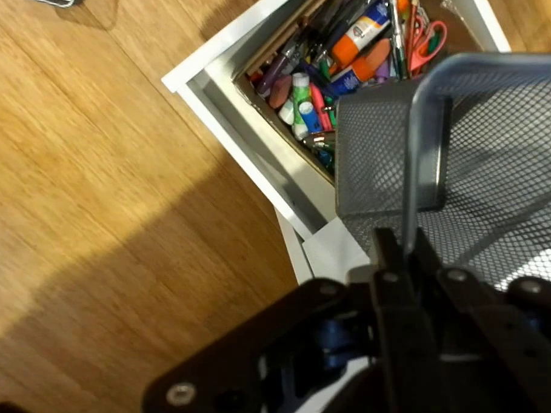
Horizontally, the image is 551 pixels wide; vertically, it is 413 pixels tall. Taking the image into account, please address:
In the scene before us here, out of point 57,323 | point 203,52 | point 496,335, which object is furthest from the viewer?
point 57,323

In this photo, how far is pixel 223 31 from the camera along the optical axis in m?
0.44

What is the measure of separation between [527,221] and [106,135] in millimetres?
858

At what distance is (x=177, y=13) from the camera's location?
0.86m

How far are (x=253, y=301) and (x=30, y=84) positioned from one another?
2.103ft

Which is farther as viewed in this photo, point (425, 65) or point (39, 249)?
point (39, 249)

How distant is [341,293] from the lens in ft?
0.39

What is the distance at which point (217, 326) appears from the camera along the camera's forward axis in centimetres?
109.0

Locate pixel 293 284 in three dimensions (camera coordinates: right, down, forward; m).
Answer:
(0.044, 0.189, 1.077)

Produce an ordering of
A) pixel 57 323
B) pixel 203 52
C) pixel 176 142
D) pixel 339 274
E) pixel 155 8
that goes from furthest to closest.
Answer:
pixel 57 323, pixel 176 142, pixel 155 8, pixel 203 52, pixel 339 274

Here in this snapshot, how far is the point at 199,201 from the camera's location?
0.98 meters

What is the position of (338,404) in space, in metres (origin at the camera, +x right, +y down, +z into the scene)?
(0.012, 0.038, 0.084)

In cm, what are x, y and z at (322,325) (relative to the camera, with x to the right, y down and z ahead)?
(1.2, 3.0, 11.1)

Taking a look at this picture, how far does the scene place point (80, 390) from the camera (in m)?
1.10

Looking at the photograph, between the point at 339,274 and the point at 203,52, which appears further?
the point at 203,52

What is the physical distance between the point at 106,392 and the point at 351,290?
1156 millimetres

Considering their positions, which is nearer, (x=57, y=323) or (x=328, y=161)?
(x=328, y=161)

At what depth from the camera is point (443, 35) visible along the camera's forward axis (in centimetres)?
51.4

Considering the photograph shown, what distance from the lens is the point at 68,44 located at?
2.812 feet

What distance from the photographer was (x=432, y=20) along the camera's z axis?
1.693 feet

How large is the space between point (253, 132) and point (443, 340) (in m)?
0.51

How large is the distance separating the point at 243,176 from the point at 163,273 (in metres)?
0.29

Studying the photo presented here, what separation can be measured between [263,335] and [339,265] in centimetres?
32.7
